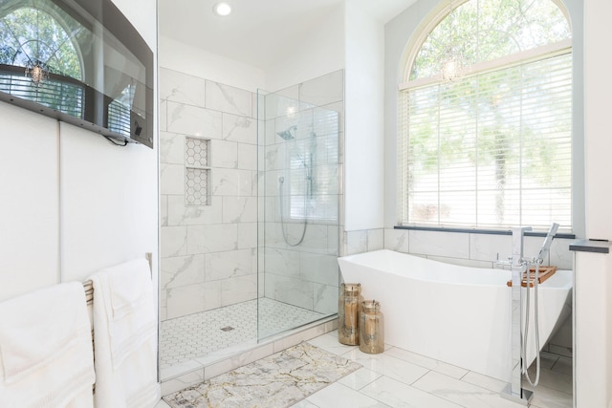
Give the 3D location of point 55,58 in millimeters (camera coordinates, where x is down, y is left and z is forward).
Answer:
(-474, 816, 1159)

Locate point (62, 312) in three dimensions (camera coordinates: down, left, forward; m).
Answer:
(0.35, 0.79, 1.15)

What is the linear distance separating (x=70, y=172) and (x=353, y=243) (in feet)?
8.44

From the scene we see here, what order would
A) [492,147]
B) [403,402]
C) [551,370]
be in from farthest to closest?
[492,147]
[551,370]
[403,402]

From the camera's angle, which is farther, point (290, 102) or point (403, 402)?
point (290, 102)

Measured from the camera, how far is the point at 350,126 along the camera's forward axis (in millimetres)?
3471

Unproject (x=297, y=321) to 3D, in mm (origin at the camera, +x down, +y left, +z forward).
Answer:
(1037, 72, 3133)

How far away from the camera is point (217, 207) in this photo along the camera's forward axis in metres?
3.90

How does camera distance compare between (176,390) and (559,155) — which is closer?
(176,390)

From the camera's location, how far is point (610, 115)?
1.92 m

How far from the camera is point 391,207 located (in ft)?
12.7

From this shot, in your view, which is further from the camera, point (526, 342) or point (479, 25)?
point (479, 25)

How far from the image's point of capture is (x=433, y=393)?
2223 mm

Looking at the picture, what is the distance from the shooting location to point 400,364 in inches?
103

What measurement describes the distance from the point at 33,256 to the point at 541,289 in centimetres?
261

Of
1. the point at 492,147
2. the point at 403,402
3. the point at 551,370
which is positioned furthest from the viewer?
the point at 492,147

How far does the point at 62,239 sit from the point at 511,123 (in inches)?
132

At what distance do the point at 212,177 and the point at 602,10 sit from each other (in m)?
3.35

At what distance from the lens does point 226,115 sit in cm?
396

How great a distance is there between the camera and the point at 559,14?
2.93 m

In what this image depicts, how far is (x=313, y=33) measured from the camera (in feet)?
12.0

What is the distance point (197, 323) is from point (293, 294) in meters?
0.98

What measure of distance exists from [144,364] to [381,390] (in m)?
1.44
